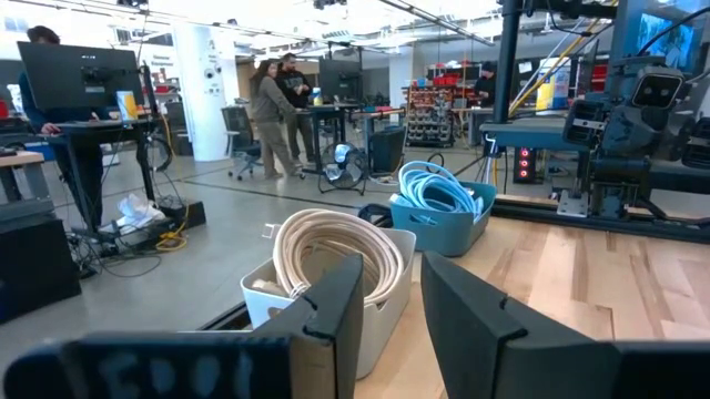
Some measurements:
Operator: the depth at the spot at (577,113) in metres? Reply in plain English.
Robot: The spot at (577,113) appears at a camera distance of 0.52 m.
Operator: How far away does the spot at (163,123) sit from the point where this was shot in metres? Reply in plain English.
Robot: Seen from the camera, the spot at (163,123) lies at a depth of 3.01 m.
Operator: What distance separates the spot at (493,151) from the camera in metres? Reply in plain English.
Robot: The range from the camera to the spot at (493,151) is 1.17 m.
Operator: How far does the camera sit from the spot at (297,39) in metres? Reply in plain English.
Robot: The picture puts the spot at (297,39) at a depth of 5.80 m.
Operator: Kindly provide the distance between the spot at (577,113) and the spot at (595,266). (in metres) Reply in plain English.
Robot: The real-world distance between the spot at (577,113) and the spot at (595,266) is approximately 0.22 m.
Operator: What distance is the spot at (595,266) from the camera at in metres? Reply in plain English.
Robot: The spot at (595,266) sits 0.52 m from the camera.
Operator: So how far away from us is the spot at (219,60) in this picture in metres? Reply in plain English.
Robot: Relative to the camera, the spot at (219,60) sits at a depth of 5.53 m.
